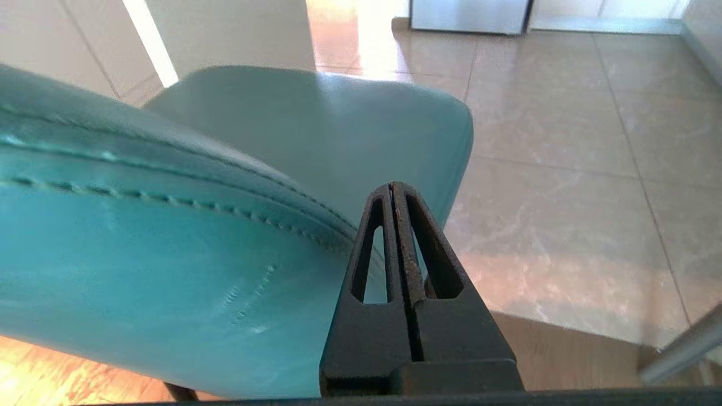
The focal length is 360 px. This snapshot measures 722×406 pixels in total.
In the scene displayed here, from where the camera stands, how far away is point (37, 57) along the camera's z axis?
1286mm

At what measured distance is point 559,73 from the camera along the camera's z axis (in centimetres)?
161.2

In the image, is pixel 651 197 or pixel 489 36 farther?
pixel 489 36

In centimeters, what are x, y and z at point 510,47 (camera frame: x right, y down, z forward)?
(74.2, -80.2, 181.1)

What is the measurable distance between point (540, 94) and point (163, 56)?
4.623 ft

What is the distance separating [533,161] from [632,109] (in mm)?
536

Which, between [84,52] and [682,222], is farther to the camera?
[84,52]

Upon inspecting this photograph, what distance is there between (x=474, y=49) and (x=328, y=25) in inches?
35.67

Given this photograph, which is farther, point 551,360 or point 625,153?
point 625,153

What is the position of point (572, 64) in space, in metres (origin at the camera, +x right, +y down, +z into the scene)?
(0.965, -0.659, 1.656)

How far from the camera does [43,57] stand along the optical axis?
51.38 inches

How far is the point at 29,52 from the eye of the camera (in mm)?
1262

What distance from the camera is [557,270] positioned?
0.933m

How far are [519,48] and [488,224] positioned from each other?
1205 mm

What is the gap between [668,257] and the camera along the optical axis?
0.936 metres

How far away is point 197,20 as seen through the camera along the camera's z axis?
69.7 centimetres

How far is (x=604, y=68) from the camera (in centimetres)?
160.8

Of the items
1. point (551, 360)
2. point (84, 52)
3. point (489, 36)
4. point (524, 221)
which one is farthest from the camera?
point (489, 36)

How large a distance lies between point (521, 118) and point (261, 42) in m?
1.006

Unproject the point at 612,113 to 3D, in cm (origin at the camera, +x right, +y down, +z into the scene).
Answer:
(96.0, -35.9, 137.8)

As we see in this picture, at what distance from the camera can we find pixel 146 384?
799 mm

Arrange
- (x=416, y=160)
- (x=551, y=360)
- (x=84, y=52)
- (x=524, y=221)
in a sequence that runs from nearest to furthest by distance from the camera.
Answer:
1. (x=416, y=160)
2. (x=551, y=360)
3. (x=524, y=221)
4. (x=84, y=52)

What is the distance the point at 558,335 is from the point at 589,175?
593 millimetres
